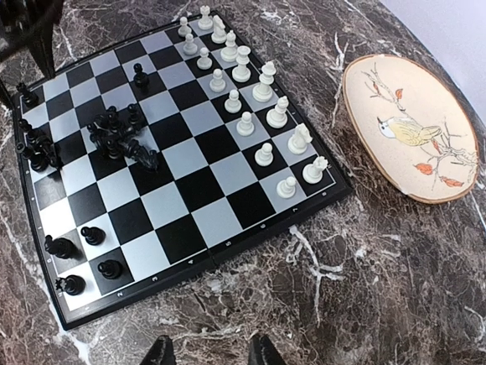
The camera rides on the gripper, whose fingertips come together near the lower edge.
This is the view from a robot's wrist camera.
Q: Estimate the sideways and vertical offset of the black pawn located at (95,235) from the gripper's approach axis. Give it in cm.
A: The sideways and vertical offset from the gripper's axis to the black pawn located at (95,235) is 9.5 cm to the left and 3.2 cm down.
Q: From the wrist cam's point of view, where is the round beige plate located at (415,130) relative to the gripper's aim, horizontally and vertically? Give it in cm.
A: I'd say 23.6 cm to the right and 4.6 cm up.
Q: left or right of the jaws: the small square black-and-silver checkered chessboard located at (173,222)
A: Left, I think.
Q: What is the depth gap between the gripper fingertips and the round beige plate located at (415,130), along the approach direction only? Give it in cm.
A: 21.7 cm forward.
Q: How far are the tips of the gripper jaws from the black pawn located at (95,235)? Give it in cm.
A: Estimated at 16.1 cm.
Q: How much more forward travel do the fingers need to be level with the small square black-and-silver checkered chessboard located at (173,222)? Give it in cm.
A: The small square black-and-silver checkered chessboard located at (173,222) is 14.0 cm ahead.
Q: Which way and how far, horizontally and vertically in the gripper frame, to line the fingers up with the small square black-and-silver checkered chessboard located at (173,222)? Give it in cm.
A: The alignment correction needed for the small square black-and-silver checkered chessboard located at (173,222) in the tool frame is 3.2 cm to the left and 2.8 cm down.
